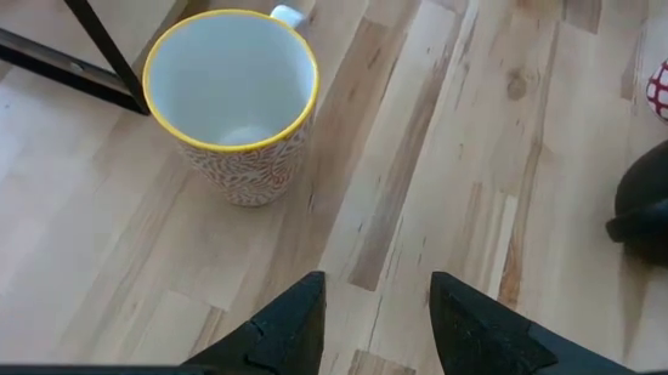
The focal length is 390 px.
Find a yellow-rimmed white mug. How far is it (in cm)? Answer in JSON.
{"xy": [235, 103], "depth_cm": 27.2}
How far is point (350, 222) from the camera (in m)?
0.293
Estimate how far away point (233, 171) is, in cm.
20.7
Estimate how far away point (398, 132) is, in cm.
32.2
